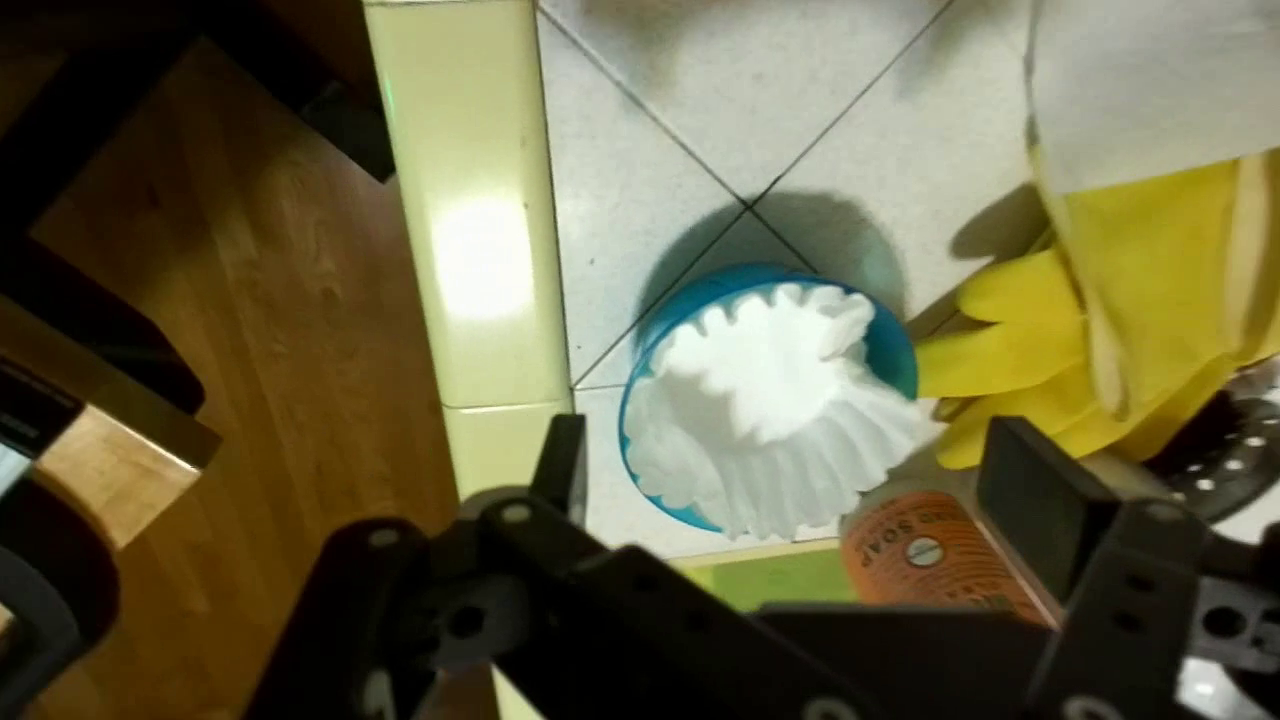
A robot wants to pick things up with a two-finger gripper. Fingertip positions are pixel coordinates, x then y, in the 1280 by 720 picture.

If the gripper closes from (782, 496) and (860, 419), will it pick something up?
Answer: No

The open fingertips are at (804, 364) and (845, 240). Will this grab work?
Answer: Yes

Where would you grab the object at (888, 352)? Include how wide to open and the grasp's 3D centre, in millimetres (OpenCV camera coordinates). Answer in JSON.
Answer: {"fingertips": [[790, 367], [908, 307]], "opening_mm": 53, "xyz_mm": [84, -10, 302]}

